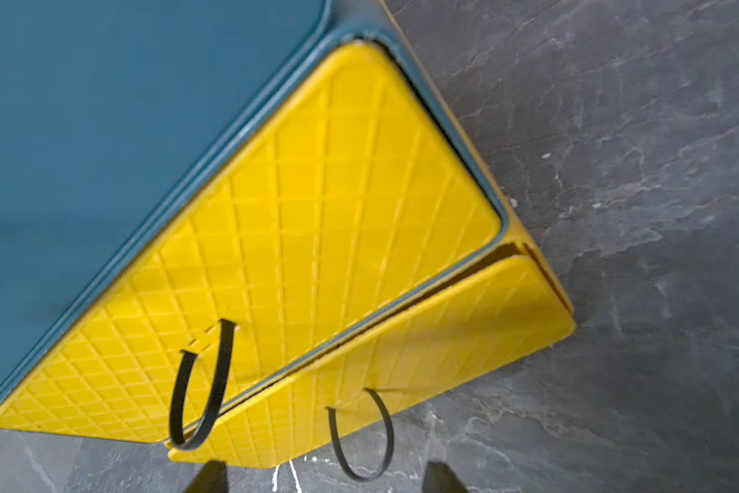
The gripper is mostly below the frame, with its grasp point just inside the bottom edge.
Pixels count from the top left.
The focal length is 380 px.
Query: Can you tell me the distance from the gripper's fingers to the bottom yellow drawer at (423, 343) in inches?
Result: approx. 2.3 inches
